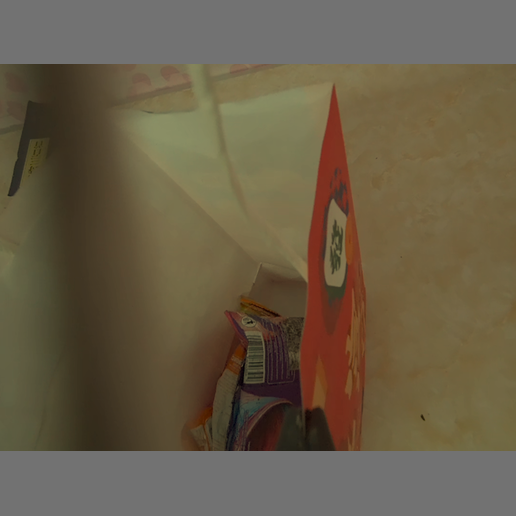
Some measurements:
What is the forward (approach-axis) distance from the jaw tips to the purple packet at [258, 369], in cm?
10.0cm
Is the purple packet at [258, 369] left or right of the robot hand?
left
